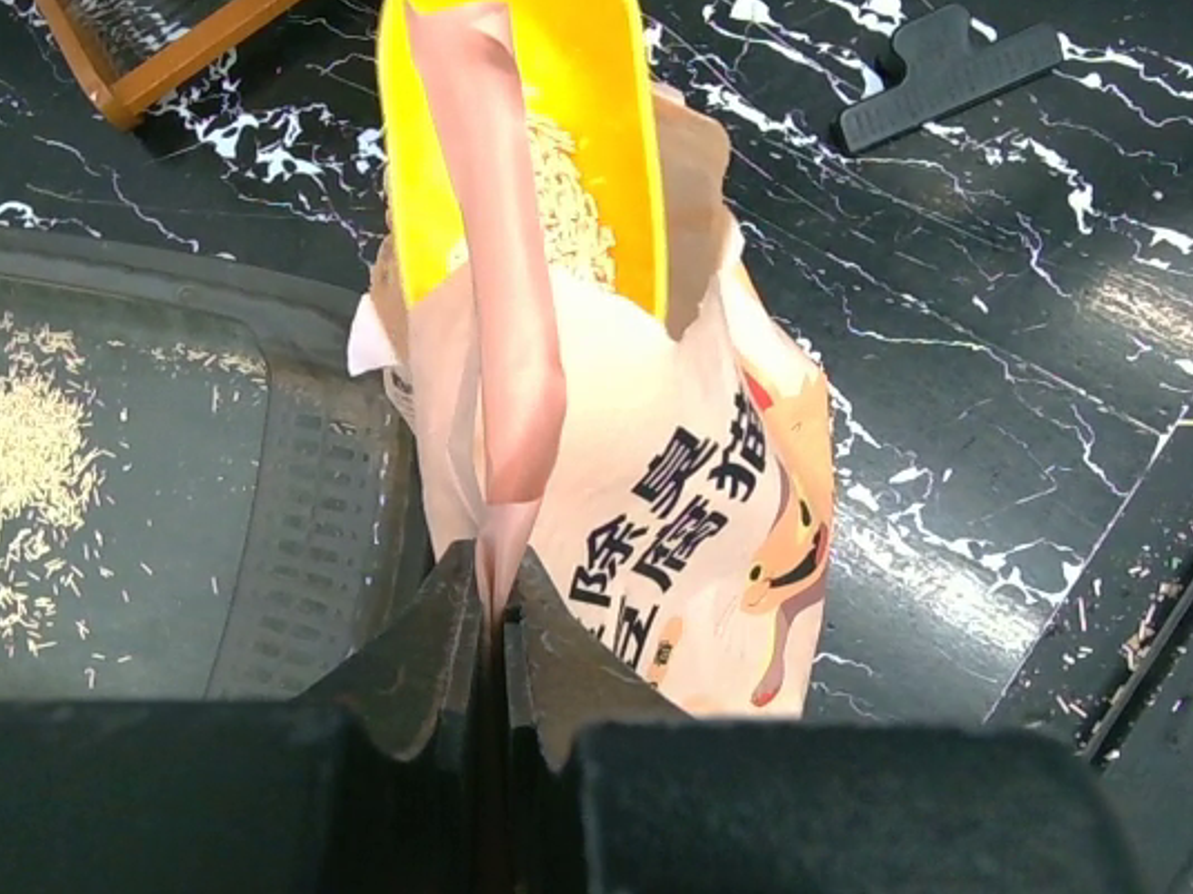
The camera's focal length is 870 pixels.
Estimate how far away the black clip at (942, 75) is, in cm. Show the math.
Physical span ≈ 4.6 cm
Edges: (917, 18), (958, 112)
Apparent span = sqrt((958 - 917)^2 + (112 - 18)^2) = 103 px
Distance = focal length * physical span / apparent span = 870 * 4.6 / 103 = 38.9 cm
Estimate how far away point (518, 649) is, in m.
0.10
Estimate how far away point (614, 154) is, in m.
0.19
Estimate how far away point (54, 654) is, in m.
0.43
